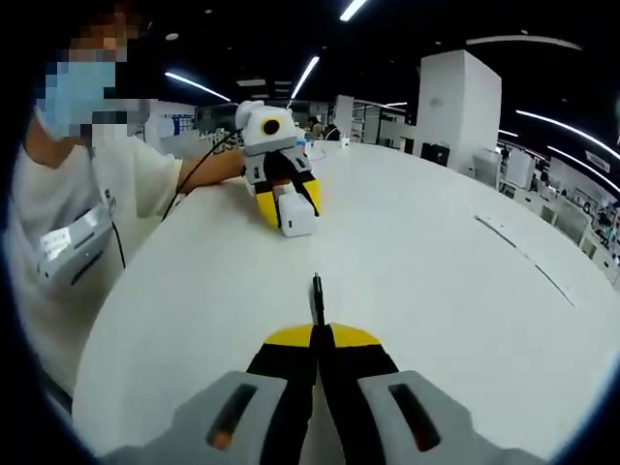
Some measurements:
(1) How far does the camera sit from the point at (379, 330)?
[a] 6.9 cm [b] 24.2 cm [c] 13.0 cm
Solution: c
(2) How far does the camera sit from the point at (166, 197)?
[a] 63.1 cm [b] 17.8 cm [c] 33.6 cm
Solution: c
(3) How far does the camera sit from the point at (219, 196)?
[a] 34.6 cm [b] 18.8 cm [c] 10.2 cm
Solution: a
